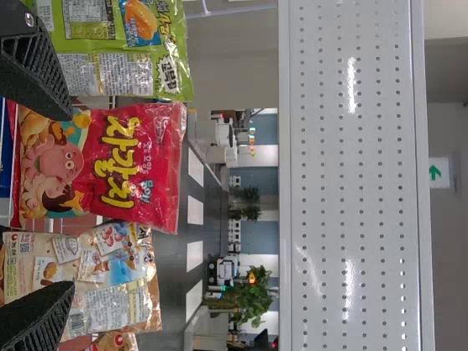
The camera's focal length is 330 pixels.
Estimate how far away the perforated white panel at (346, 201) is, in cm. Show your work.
Actual span ≈ 19.2 cm
Endpoints: (280, 202), (430, 200)
Span in the image = sqrt((430 - 280)^2 + (202 - 200)^2) = 150 px
Distance = focal length * actual span / span in the image = 330 * 19.2 / 150 = 42.2 cm
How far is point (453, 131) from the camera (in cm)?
223.9
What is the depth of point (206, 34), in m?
1.71
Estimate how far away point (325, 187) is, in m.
0.45
